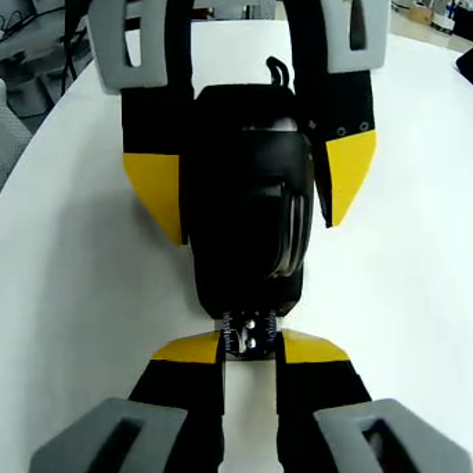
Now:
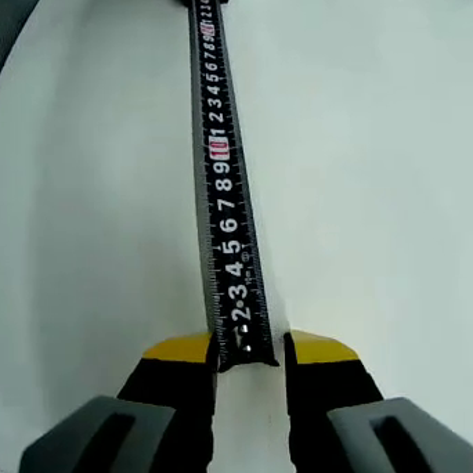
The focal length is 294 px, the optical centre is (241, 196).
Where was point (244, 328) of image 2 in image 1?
moved
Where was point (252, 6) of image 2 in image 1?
[322, 318]
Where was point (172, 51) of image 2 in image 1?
hidden
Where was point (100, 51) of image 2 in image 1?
[72, 373]
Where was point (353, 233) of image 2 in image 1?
out of view
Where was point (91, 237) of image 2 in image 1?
out of view
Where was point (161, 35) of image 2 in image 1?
hidden
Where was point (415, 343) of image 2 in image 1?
out of view
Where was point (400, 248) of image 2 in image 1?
out of view
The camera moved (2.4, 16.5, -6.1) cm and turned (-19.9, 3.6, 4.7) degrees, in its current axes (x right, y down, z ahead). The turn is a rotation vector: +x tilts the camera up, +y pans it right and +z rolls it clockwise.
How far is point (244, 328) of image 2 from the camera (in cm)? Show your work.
Same point in image 1: it moved, so can't triangulate
Depth by eye ≈ 11.4 cm
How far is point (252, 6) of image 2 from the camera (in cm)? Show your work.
Same point in image 1: (322, 318)
Lens distortion: too large to triangulate
Depth by eye ≈ 20.6 cm
